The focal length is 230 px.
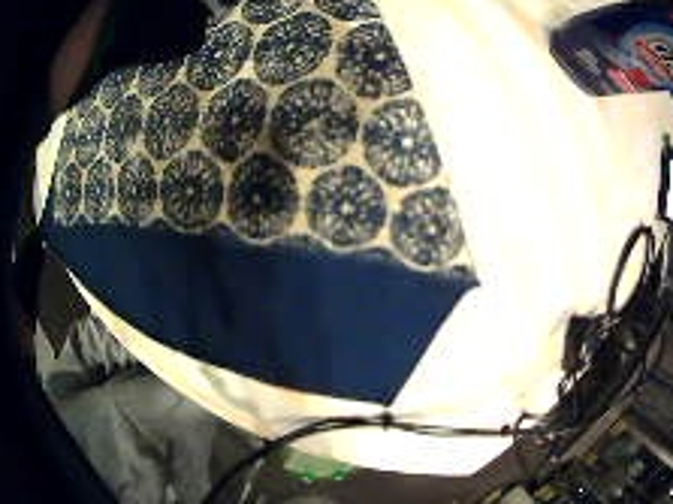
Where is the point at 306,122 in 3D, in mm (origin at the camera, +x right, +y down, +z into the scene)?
(-16, -61, 99)

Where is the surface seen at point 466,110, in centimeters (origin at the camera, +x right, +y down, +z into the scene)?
(7.6, -8.6, 10.8)

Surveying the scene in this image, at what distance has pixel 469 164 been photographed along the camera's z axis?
0.118m

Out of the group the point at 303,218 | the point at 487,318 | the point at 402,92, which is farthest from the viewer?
the point at 487,318

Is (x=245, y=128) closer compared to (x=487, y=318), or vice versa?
(x=245, y=128)

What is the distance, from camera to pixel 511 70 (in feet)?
0.318

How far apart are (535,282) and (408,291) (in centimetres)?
12.0

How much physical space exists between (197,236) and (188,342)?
0.083 meters

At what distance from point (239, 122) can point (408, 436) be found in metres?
0.317

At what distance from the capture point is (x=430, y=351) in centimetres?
16.0

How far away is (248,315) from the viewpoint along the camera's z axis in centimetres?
14.1

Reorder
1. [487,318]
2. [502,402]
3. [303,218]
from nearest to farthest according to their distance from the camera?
[303,218], [487,318], [502,402]

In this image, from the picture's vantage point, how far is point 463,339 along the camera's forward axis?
0.159 meters

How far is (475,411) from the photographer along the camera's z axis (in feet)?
0.651

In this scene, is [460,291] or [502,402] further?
[502,402]

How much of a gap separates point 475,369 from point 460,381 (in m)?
0.018

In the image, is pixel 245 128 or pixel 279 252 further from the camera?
pixel 279 252

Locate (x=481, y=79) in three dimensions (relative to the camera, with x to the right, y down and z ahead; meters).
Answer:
(0.087, -0.109, 0.101)

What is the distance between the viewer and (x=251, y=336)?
146mm

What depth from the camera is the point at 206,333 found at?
0.475 feet

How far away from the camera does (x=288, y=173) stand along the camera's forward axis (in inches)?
4.33

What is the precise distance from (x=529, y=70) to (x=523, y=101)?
0.099 ft

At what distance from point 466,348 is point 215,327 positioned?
193mm
